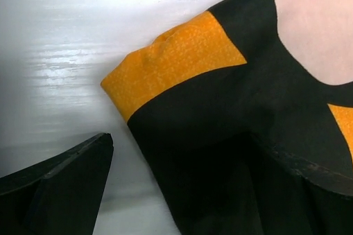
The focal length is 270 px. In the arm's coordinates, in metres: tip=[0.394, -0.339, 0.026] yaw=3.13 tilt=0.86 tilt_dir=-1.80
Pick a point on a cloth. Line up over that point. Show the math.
Cloth: at (186, 57)
Where the gripper would land: (177, 138)
Gap right in the picture: about 0.003 m
Gap up in the picture: about 0.044 m
Picture right, in the arm's axes = (cos(yaw), sin(yaw)) = (cos(3.13), sin(3.13)) = (-1.000, 0.012)
Picture up, in the arm's axes = (-sin(yaw), cos(yaw)) = (-0.012, -1.000)
Move = gap right * picture right + gap up * picture up = 0.003 * (-1.000, 0.012) + 0.044 * (-0.012, -1.000) = (-0.004, -0.044) m
New position = tip + move = (0.394, -0.339) + (-0.004, -0.044) = (0.390, -0.383) m
Length of the move = sqrt((-0.004)^2 + (-0.044)^2) = 0.044 m
Lined up already (within 0.02 m)? 0.044 >= 0.02, so no
